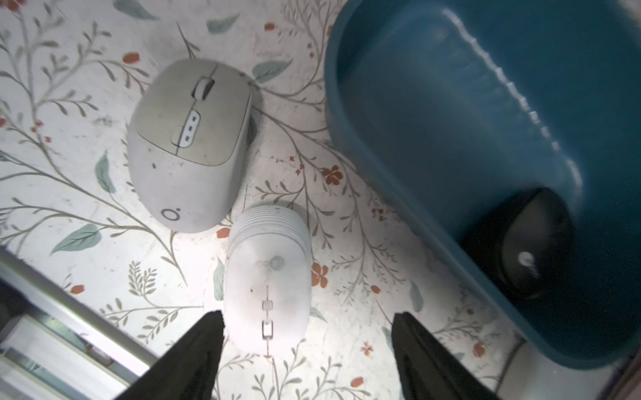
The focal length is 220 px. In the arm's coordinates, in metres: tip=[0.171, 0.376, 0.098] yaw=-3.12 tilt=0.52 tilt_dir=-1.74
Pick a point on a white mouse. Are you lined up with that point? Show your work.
White mouse: at (268, 270)
Spot straight below the gripper: (303, 282)
Offset right in the image ≈ -0.023 m
Offset up in the image ≈ 0.009 m
Image right, in the arm's axes = (cos(yaw), sin(yaw)) = (cos(-3.12), sin(-3.12)) = (-1.000, -0.022)
Image up, in the arm's axes = (-sin(yaw), cos(yaw)) = (0.022, -1.000)
Move = offset right * image right + offset up * image up = -0.023 * (-1.000, -0.022) + 0.009 * (0.022, -1.000) = (0.023, -0.008) m
Target = tip + move = (0.171, 0.376) + (0.023, -0.008) = (0.194, 0.368) m
Distance to move = sqrt(0.023^2 + (-0.008)^2) = 0.024 m
Lined up (within 0.02 m)? 0.024 >= 0.02, so no
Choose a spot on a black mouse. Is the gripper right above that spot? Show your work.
Black mouse: at (519, 242)
Spot straight below the gripper: (303, 282)
Offset right in the image ≈ 0.154 m
Offset up in the image ≈ 0.024 m
Image right, in the arm's axes = (cos(yaw), sin(yaw)) = (cos(-3.12), sin(-3.12)) = (-1.000, -0.022)
Image up, in the arm's axes = (-sin(yaw), cos(yaw)) = (0.022, -1.000)
Move = offset right * image right + offset up * image up = 0.154 * (-1.000, -0.022) + 0.024 * (0.022, -1.000) = (-0.153, -0.027) m
Target = tip + move = (0.171, 0.376) + (-0.153, -0.027) = (0.018, 0.349) m
Distance to move = sqrt((-0.153)^2 + (-0.027)^2) = 0.155 m
Lined up (within 0.02 m)? 0.155 >= 0.02, so no
